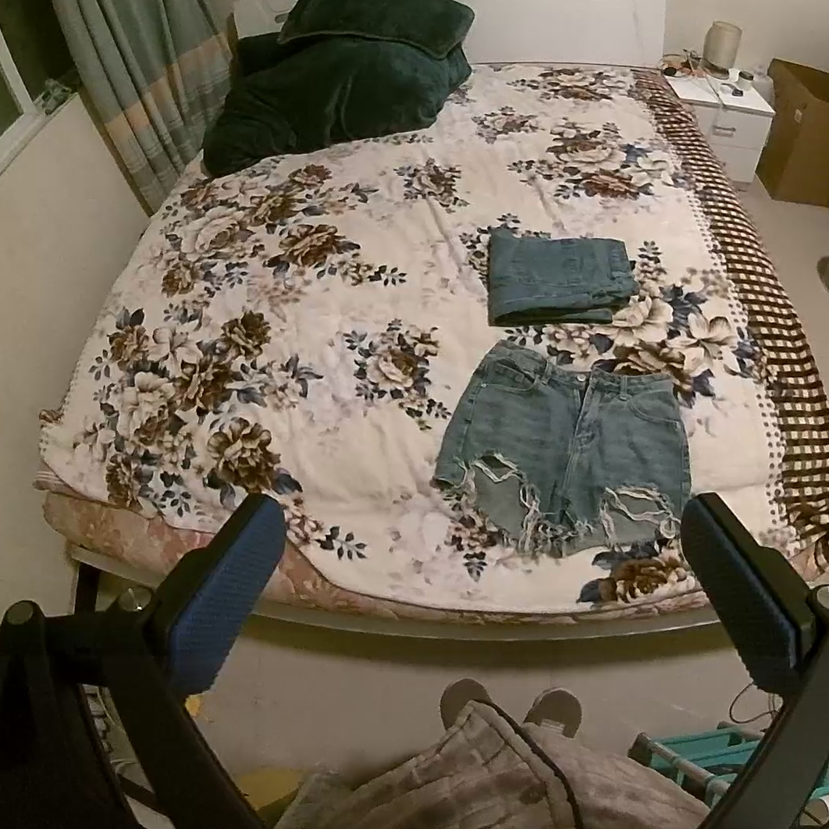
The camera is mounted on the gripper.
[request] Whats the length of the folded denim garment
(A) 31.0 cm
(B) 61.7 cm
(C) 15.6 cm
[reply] (A)
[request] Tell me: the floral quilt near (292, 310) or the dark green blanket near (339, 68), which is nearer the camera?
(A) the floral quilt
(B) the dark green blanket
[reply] (A)
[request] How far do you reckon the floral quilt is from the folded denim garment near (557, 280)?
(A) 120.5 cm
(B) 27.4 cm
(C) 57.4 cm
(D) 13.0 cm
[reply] (C)
